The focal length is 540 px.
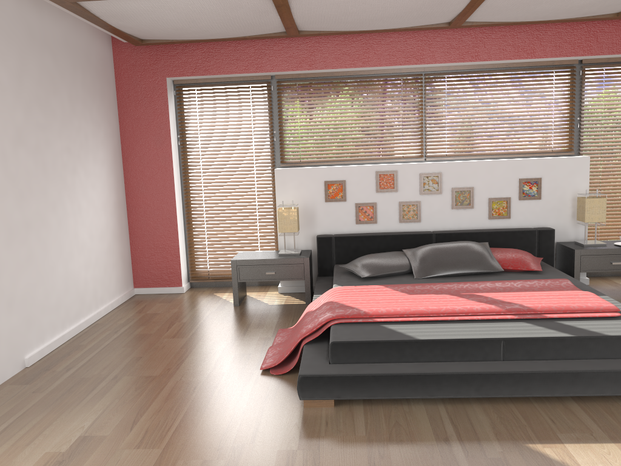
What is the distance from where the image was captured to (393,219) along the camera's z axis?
509 cm

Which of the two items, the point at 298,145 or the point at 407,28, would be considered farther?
the point at 298,145

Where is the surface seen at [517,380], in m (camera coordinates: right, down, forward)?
(1.05, 0.75, 2.72)

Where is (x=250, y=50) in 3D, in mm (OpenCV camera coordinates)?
(-559, -1712, 5036)

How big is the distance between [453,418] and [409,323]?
66cm

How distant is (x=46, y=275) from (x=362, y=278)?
7.78 feet

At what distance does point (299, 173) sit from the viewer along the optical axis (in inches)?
200

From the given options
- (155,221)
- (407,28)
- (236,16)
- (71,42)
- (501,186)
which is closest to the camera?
(236,16)

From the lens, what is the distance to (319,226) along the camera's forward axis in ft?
16.9

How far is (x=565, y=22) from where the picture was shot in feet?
15.9

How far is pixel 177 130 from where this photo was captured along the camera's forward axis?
5389 mm

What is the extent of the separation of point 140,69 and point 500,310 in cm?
391

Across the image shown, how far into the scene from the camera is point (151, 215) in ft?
17.4

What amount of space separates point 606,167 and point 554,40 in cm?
132

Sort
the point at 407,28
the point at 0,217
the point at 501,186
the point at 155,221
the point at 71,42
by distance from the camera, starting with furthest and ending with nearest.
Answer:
the point at 155,221, the point at 501,186, the point at 407,28, the point at 71,42, the point at 0,217

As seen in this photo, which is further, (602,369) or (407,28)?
(407,28)

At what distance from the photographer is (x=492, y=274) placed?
431 centimetres

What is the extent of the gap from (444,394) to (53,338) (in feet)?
9.22

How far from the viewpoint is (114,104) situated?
5.11m

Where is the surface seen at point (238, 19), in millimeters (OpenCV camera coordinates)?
(-540, -1590, 4011)

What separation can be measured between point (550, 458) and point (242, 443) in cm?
135

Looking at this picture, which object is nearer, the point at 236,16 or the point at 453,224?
the point at 236,16

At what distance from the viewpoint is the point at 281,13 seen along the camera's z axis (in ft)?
13.0
